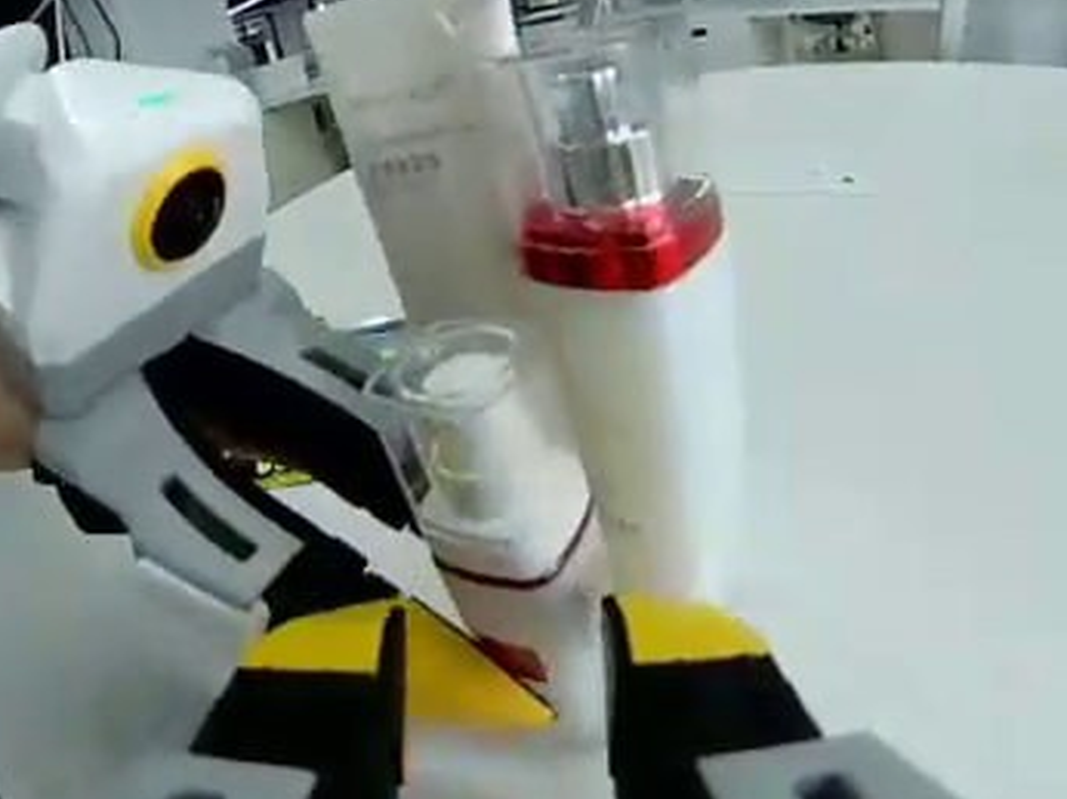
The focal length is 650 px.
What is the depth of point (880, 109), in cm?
60.7
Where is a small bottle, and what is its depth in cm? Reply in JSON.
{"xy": [504, 507], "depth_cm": 11.1}
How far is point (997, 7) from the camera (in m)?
0.725
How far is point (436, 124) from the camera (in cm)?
14.7
